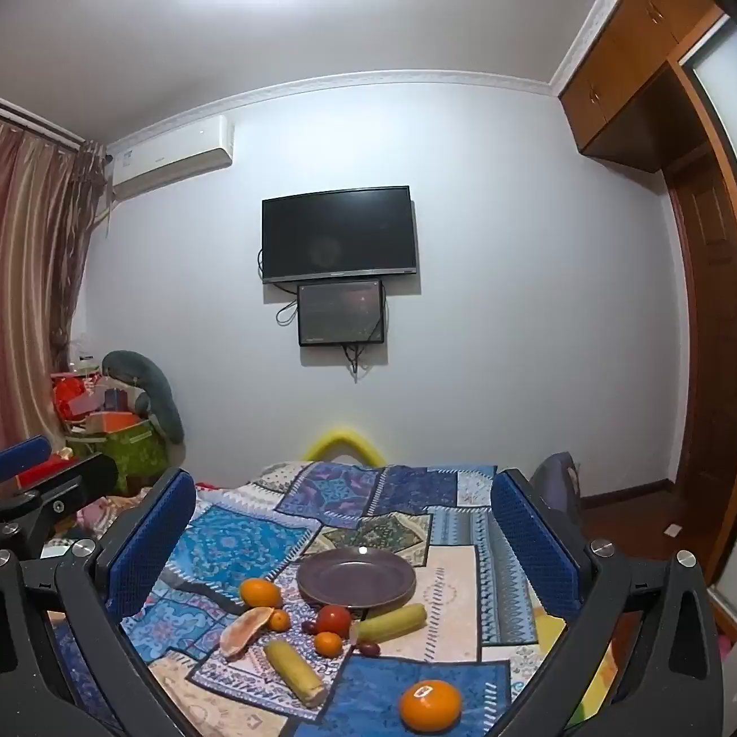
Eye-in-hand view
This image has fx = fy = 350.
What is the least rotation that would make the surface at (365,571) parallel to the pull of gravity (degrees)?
88 deg

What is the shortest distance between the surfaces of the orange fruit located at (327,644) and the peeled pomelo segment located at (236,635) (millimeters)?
78 millimeters

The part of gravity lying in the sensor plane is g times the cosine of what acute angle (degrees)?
5 deg

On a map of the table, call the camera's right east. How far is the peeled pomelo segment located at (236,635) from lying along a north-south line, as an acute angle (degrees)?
20 deg

